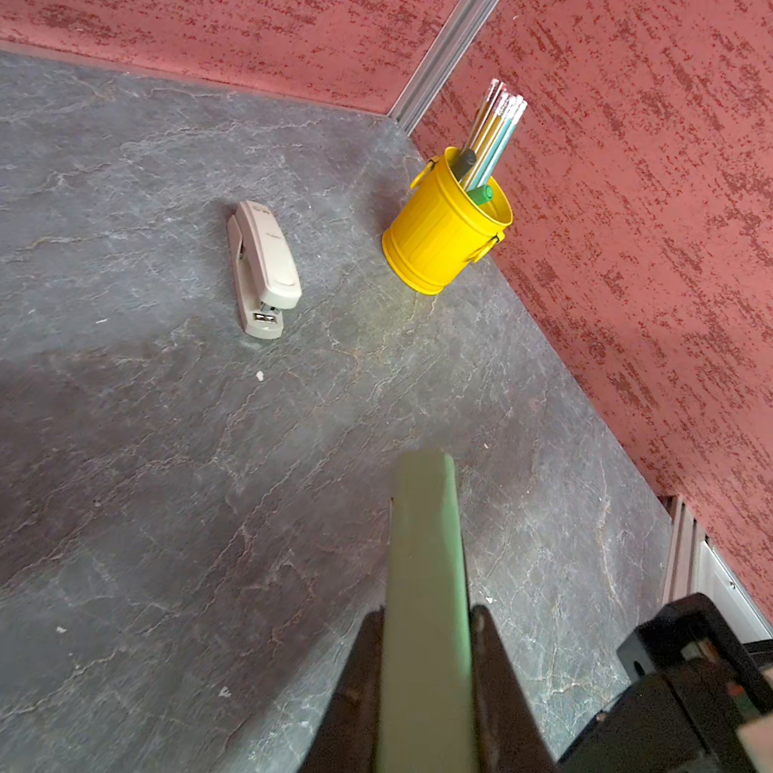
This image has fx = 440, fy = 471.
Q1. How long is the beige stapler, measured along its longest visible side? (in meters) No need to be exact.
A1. 0.10 m.

